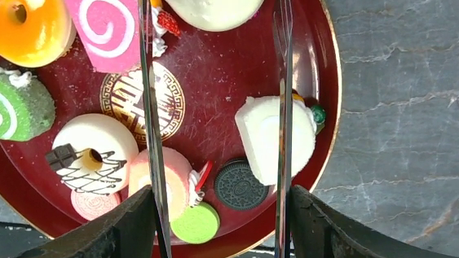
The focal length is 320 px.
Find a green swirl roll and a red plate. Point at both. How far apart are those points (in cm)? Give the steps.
Green swirl roll: pixel (10, 105), depth: about 23.1 cm
Red plate: pixel (213, 69), depth: about 24.4 cm
Difference in the image plane: about 15.1 cm
Depth difference = 24.4 - 23.1 = 1.3 cm
Distance = sqrt(difference in the image plane^2 + depth difference^2) = sqrt(15.1^2 + 1.3^2) = 15.2 cm
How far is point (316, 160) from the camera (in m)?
0.246
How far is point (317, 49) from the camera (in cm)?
22.9
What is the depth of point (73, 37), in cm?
22.6
